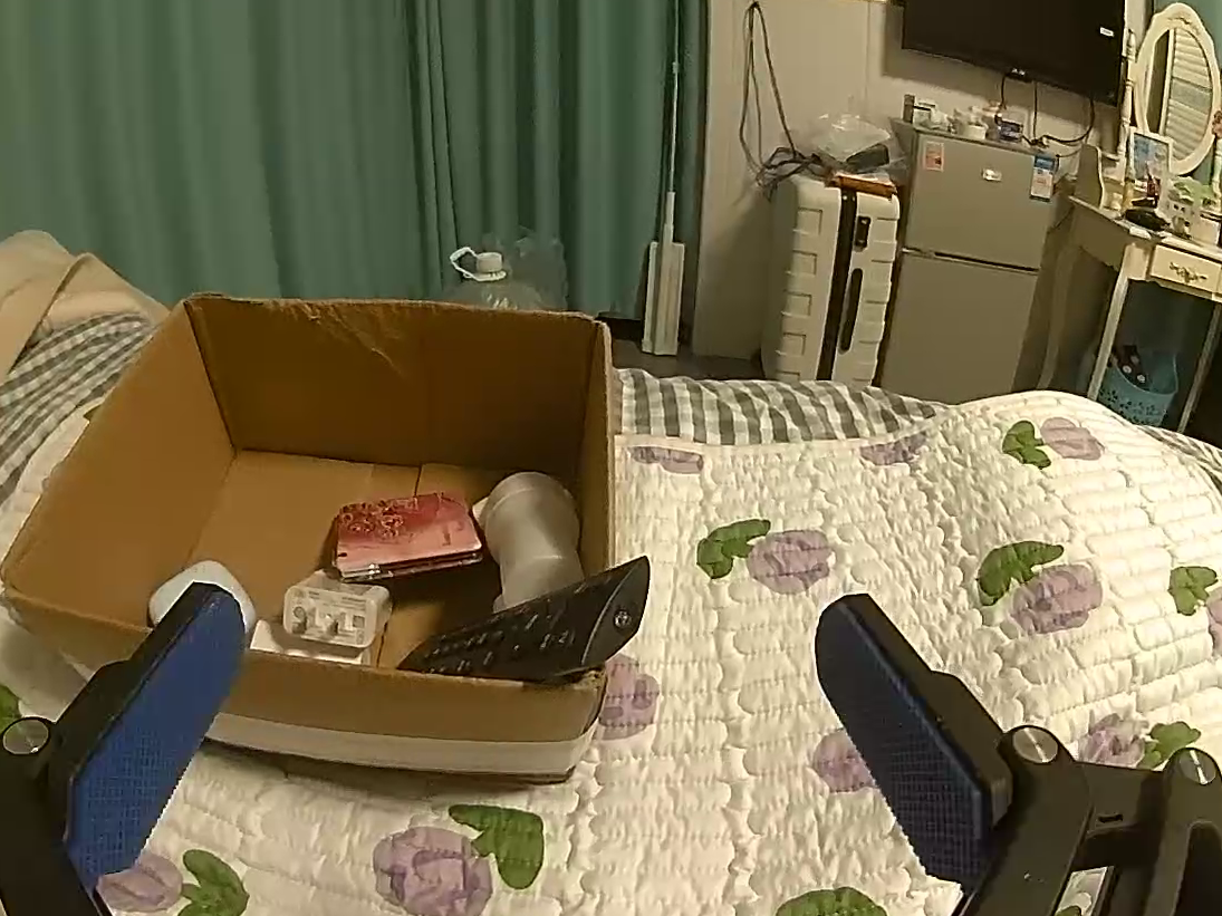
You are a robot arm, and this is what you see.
**Question:** what depth is the floral quilt located at 739,657 at
**Answer:** 0.284 m

**Question:** what depth is the white charger located at 336,611 at
**Answer:** 0.260 m

**Question:** what depth is the red patterned case located at 409,531 at
**Answer:** 0.310 m

**Question:** what depth is the fridge located at 970,247 at
**Answer:** 1.382 m

**Question:** what depth is the white bottle located at 535,531 at
**Answer:** 0.269 m

**Question:** what depth is the black remote located at 535,626 at
**Answer:** 0.200 m

**Question:** Measure the red patterned case located at 409,531 for me, longest side.
**Answer:** 0.066 m

**Question:** For this image, determine the depth of the open cardboard box located at 311,358.
**Answer:** 0.339 m

